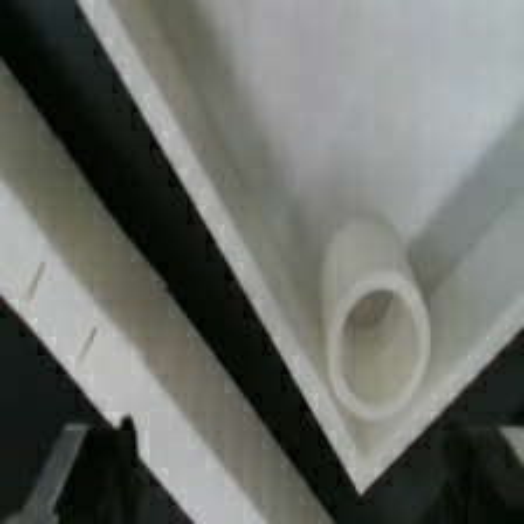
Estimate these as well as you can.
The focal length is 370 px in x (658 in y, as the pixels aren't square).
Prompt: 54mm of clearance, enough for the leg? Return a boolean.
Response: True

